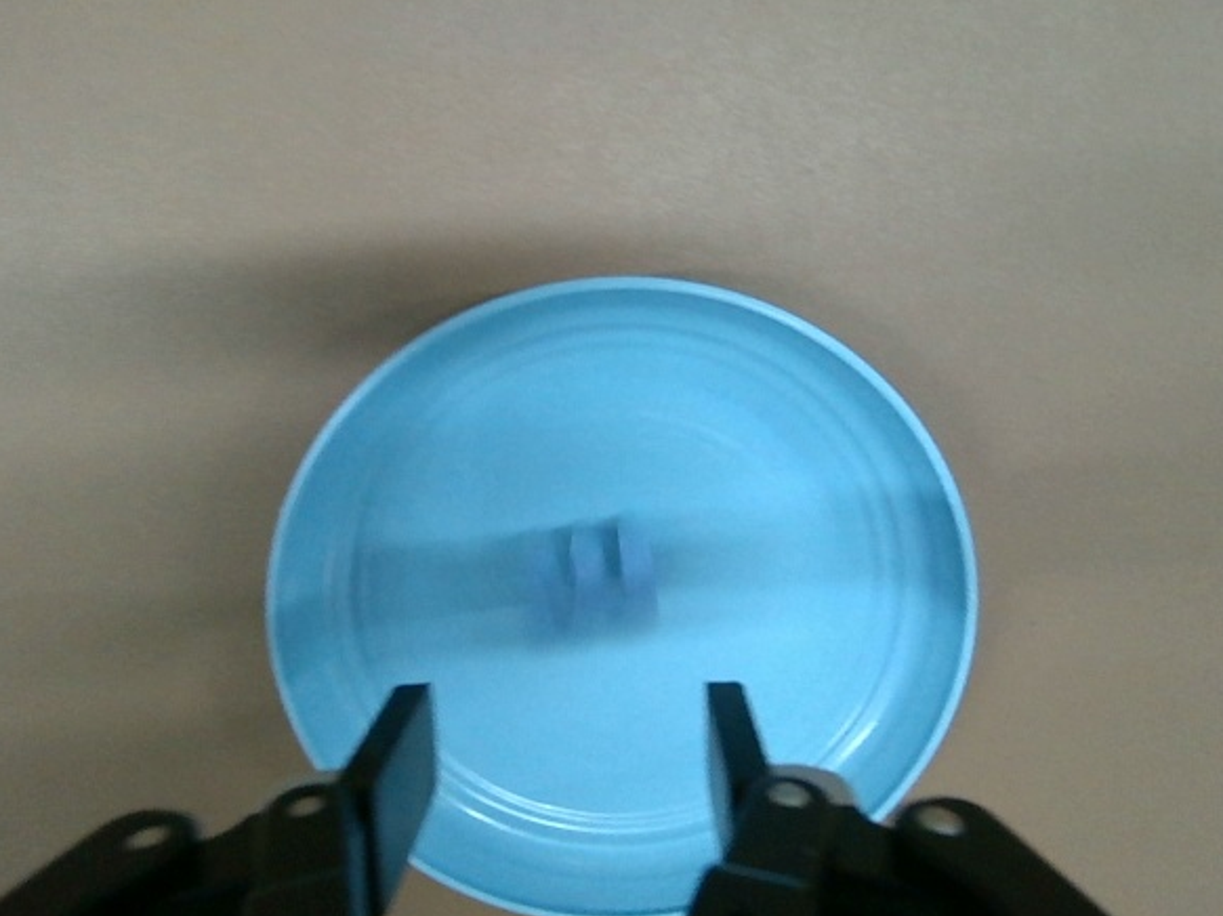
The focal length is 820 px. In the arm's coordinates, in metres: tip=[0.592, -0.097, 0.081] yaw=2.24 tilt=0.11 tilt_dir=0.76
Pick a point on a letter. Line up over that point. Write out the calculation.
Letter: at (591, 583)
Spot straight below the gripper: (579, 568)
Gap right in the image: about 0.003 m
Gap up in the image: about -0.005 m
Image right, in the arm's axes = (cos(yaw), sin(yaw)) = (cos(2.24), sin(2.24)) = (-0.620, 0.784)
Image up, in the arm's axes = (-sin(yaw), cos(yaw)) = (-0.784, -0.620)
Move = gap right * image right + gap up * image up = 0.003 * (-0.620, 0.784) + (-0.005) * (-0.784, -0.620) = (0.002, 0.005) m
Target = tip + move = (0.592, -0.097) + (0.002, 0.005) = (0.594, -0.092) m
Distance to move = sqrt(0.002^2 + 0.005^2) = 0.005 m
Lined up before the move (within 0.02 m)? 0.005 < 0.02, so yes
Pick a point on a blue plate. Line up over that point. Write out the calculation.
Blue plate: at (826, 440)
Spot straight below the gripper: (579, 568)
Gap right in the image: about 0.071 m
Gap up in the image: about 0.037 m
Image right, in the arm's axes = (cos(yaw), sin(yaw)) = (cos(2.24), sin(2.24)) = (-0.620, 0.784)
Image up, in the arm's axes = (-sin(yaw), cos(yaw)) = (-0.784, -0.620)
Move = gap right * image right + gap up * image up = 0.071 * (-0.620, 0.784) + 0.037 * (-0.784, -0.620) = (-0.073, 0.033) m
Target = tip + move = (0.592, -0.097) + (-0.073, 0.033) = (0.519, -0.064) m
Distance to move = sqrt((-0.073)^2 + 0.033^2) = 0.080 m
Lined up before the move (within 0.02 m)? 0.080 >= 0.02, so no
